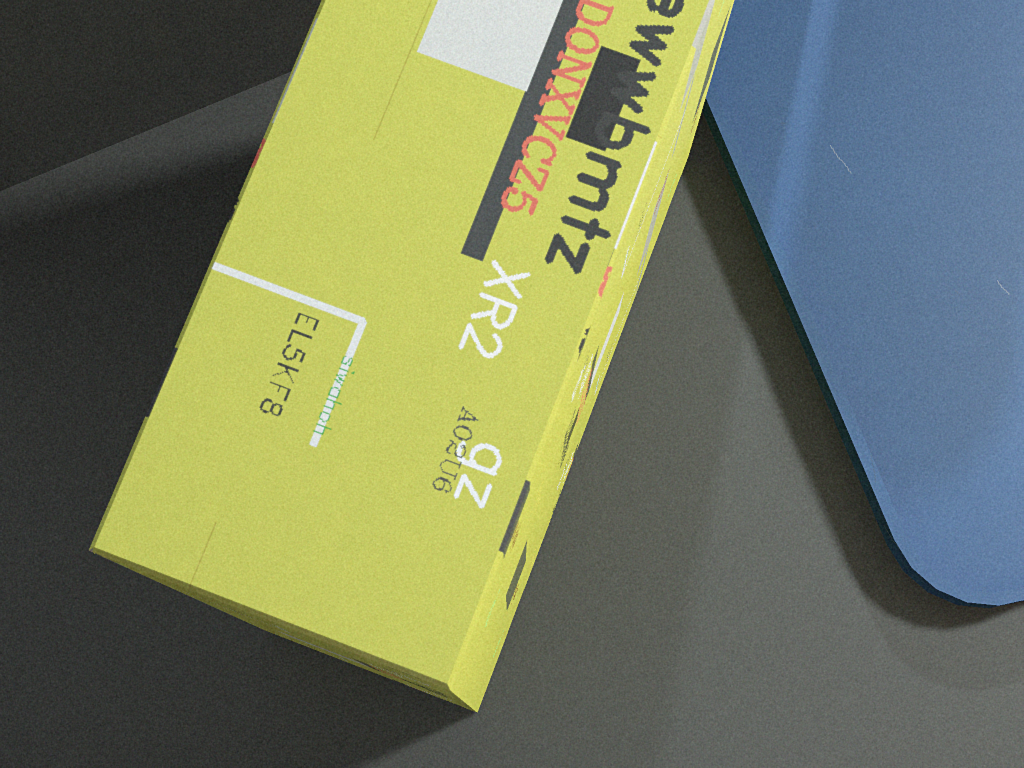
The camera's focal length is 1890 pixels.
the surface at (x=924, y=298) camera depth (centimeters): 51.8
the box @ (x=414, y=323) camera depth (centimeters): 30.2
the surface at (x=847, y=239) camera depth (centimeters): 52.1
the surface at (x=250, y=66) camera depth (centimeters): 51.8
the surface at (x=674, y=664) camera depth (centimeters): 50.3
